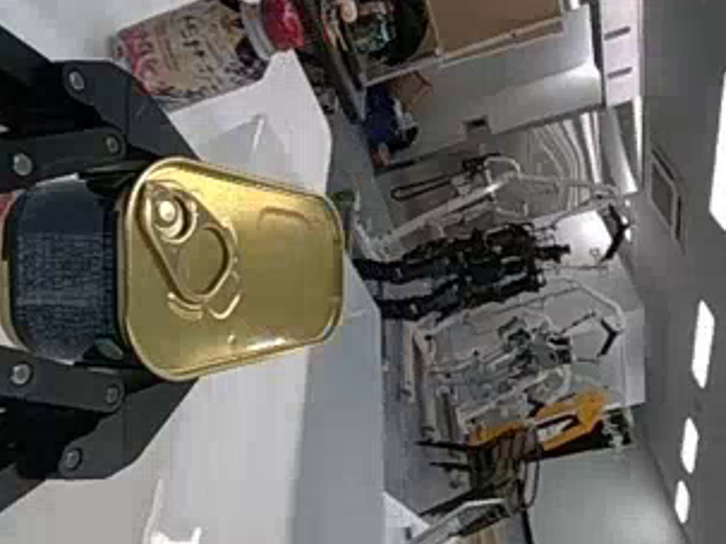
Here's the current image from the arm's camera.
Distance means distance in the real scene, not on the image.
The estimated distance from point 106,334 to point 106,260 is 0.6 inches.
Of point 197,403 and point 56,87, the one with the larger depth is point 197,403.
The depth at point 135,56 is 15.5 inches.
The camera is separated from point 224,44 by 15.1 inches.
